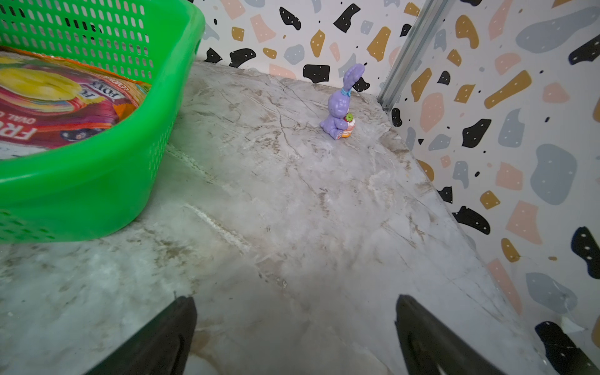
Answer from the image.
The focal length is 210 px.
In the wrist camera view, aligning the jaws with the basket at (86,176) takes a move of three inches to the left and two inches up.
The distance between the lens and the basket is three inches.
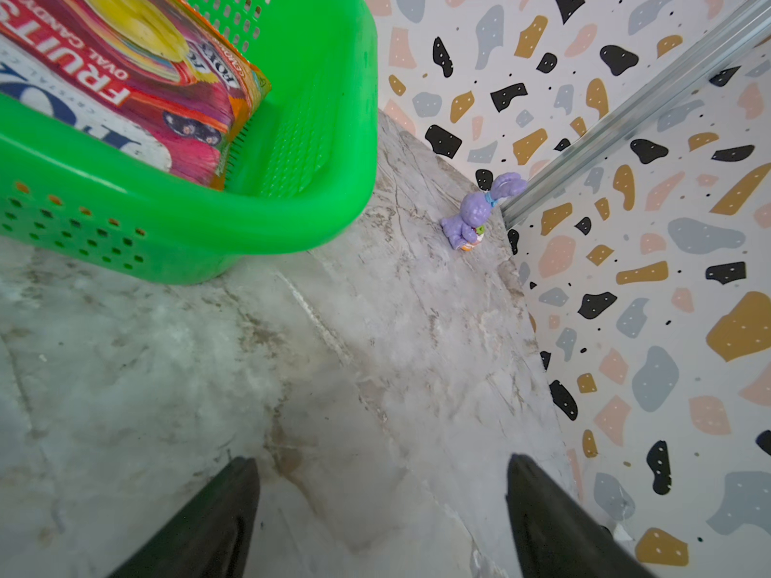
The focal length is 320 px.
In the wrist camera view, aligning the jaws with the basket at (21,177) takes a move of three inches to the left and three inches up.
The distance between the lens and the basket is three inches.
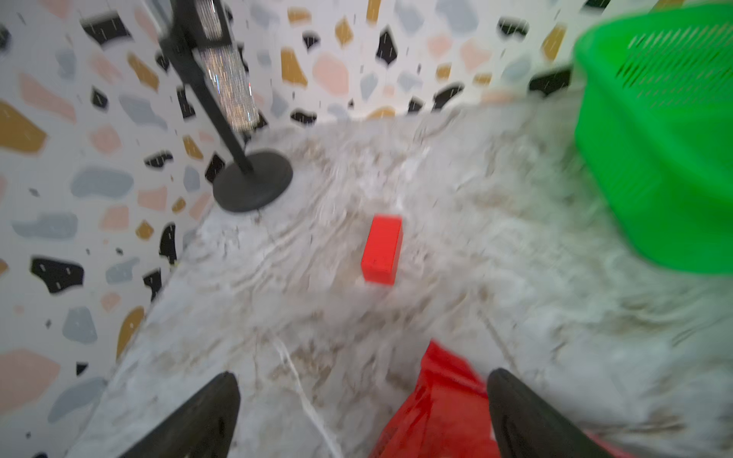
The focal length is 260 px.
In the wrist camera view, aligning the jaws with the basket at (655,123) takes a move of eight inches to the right and three inches up.
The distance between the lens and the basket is seven inches.
